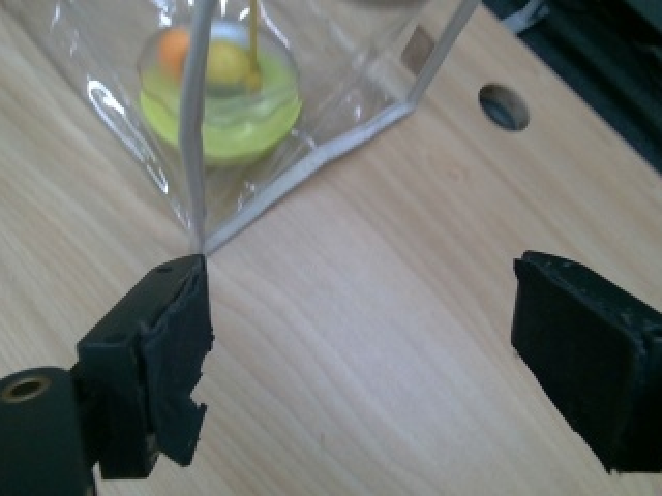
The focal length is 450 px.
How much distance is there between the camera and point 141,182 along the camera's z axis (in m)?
0.26

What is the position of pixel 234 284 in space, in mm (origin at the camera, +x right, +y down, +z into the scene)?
(-53, 20, 250)

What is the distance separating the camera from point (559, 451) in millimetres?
271

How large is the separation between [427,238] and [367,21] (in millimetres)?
192

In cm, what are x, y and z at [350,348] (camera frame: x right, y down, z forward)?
(1.1, 5.7, 25.6)

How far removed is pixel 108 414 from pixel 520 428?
26.3 centimetres

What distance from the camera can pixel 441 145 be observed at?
13.26 inches

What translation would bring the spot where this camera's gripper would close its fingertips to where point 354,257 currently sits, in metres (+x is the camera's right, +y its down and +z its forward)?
(0.007, -0.001, 0.166)

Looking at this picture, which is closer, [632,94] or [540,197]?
[540,197]

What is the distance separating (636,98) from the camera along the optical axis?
5.297ft

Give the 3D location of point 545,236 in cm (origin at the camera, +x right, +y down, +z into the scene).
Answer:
(15.8, -0.8, 33.3)

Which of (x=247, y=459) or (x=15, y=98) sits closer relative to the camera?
(x=247, y=459)

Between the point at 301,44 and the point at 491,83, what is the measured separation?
0.546 feet

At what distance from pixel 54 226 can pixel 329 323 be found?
0.16 meters

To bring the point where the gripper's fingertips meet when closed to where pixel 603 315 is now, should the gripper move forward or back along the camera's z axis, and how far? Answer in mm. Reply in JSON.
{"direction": "back", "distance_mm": 41}

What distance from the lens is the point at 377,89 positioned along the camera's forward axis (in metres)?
0.34

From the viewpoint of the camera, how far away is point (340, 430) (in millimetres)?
237

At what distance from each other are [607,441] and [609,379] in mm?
10

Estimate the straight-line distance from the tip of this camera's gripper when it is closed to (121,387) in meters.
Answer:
0.06

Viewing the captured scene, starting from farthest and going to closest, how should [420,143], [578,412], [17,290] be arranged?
[420,143] → [17,290] → [578,412]

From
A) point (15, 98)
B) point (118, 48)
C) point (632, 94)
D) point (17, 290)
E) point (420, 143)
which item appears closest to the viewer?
point (17, 290)

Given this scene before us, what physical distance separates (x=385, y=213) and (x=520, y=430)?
0.15m

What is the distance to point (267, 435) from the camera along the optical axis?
225 mm

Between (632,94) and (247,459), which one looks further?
(632,94)

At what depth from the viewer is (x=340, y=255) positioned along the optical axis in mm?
276

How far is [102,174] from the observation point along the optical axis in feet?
0.82

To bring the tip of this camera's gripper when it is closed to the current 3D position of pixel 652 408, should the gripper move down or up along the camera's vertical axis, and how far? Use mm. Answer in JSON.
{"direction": "down", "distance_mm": 17}
